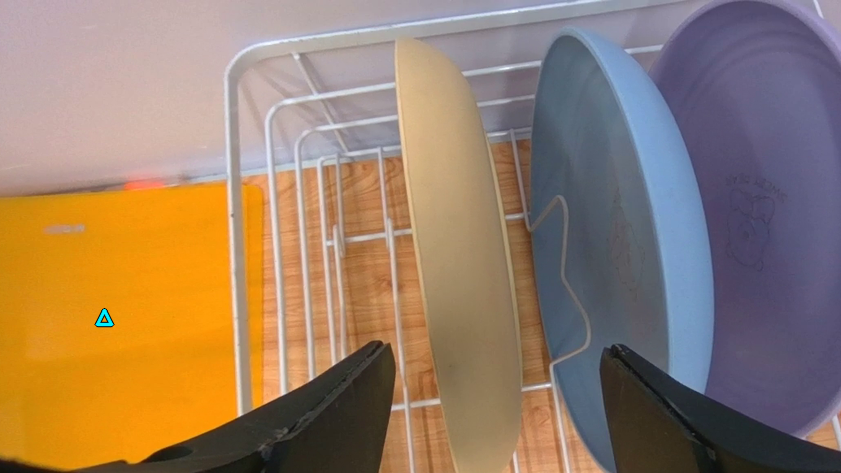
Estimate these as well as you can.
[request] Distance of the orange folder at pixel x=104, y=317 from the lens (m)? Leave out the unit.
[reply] 0.335
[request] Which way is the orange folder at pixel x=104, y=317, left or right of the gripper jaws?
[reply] left
